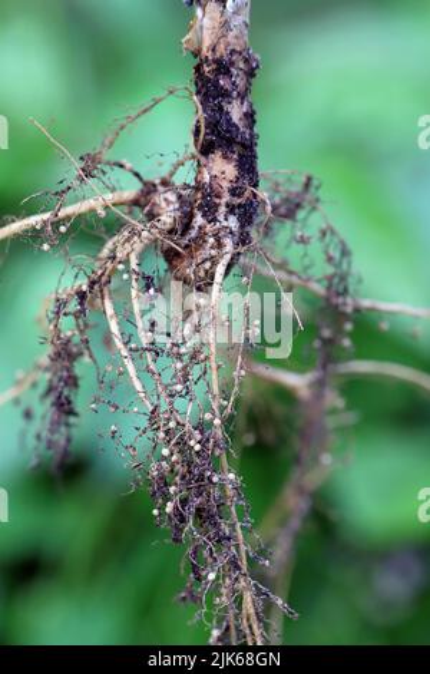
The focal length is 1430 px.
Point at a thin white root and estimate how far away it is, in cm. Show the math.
Position in the image: (123, 347)
Endpoints: (102, 290), (148, 410)
Span in pixels = √((148 − 102)² + (410 − 290)²) = 129 px
Actual span ≈ 1.4 cm
Distance = focal length × actual span / span in pixels = 1430 × 1.4 / 129 = 15.5 cm
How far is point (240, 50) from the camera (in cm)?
15.2
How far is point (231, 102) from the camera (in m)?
0.152
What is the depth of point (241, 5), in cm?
15.0
